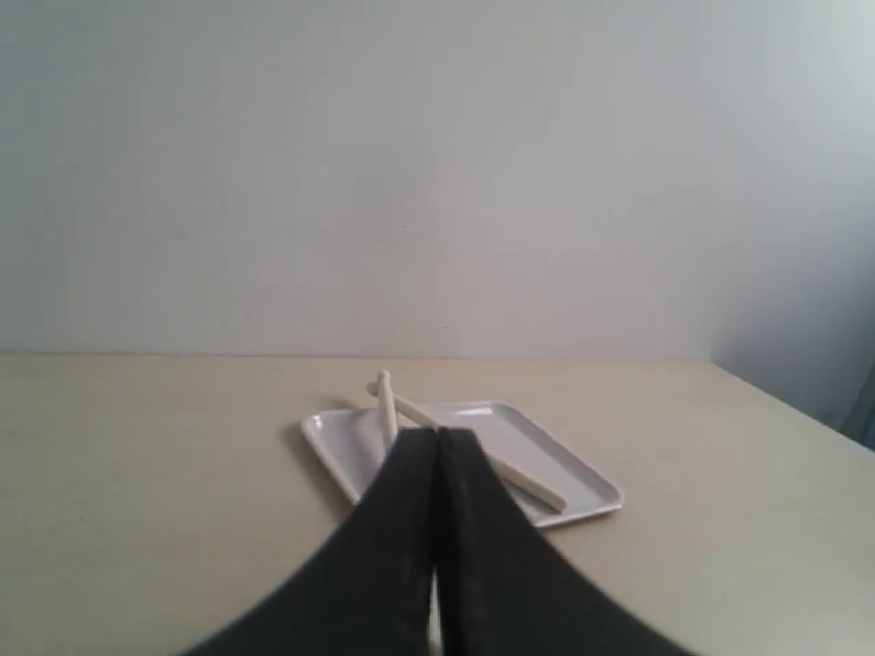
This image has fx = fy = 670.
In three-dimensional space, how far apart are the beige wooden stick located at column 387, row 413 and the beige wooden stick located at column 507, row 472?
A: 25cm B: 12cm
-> B
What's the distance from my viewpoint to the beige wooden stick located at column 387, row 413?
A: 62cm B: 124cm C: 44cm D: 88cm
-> A
